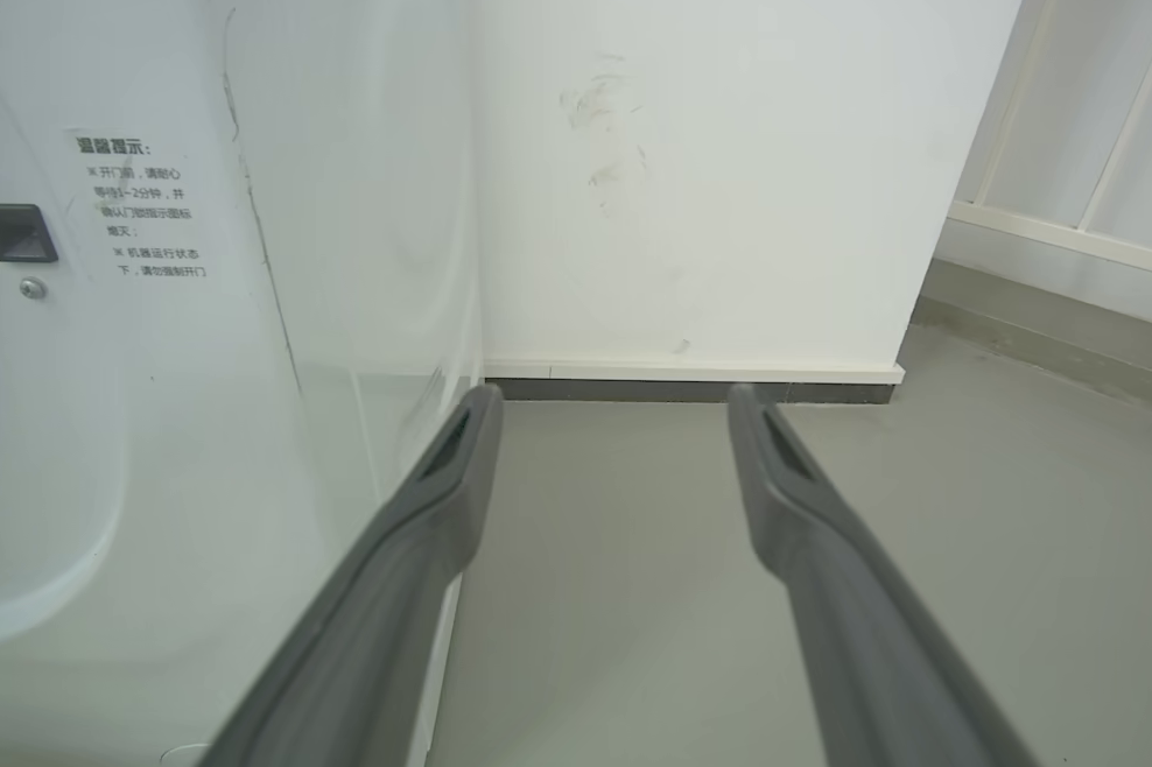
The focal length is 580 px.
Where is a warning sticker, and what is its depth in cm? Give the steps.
Location: (145, 209)
Edges: (122, 134), (155, 277)
Size in pixels = √((155 − 122)² + (277 − 134)²) = 147 px
Actual size ≈ 4.7 cm
Distance from the camera = focal length × actual size / size in pixels = 580 × 4.7 / 147 = 18.5 cm
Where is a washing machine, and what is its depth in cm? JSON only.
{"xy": [170, 255], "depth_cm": 19.4}
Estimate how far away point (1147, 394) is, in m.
1.113
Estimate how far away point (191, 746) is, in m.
0.373
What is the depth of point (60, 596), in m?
0.293
